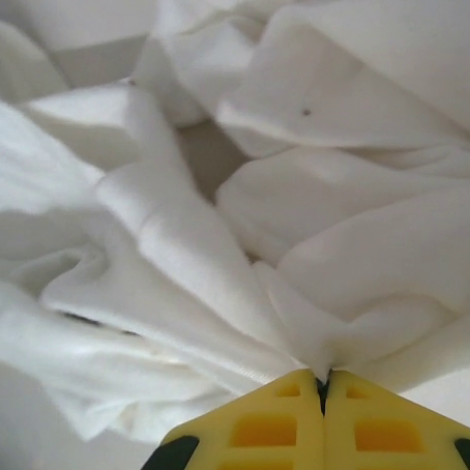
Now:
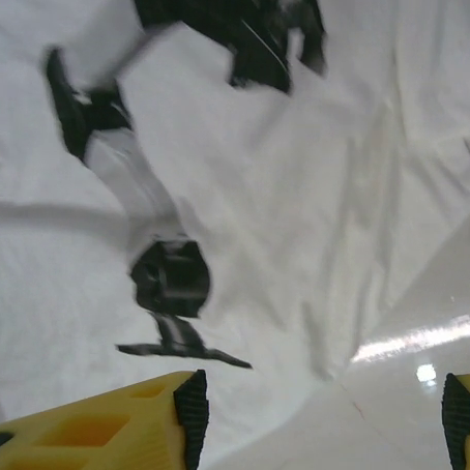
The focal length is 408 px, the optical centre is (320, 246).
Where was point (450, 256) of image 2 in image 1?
out of view
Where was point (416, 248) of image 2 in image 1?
out of view
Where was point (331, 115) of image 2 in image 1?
out of view
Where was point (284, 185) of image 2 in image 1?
out of view
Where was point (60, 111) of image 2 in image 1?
out of view
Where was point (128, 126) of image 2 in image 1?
out of view
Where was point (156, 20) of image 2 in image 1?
out of view
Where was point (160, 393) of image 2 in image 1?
on the gripper
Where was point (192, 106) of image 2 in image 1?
out of view
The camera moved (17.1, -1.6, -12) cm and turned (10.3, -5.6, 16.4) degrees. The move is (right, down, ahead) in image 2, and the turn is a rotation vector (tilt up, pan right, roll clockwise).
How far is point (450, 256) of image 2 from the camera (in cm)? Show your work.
Same point in image 1: out of view, so can't triangulate
Depth ≈ 25.1 cm
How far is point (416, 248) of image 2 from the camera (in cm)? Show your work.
Same point in image 1: out of view, so can't triangulate
Depth ≈ 25.4 cm
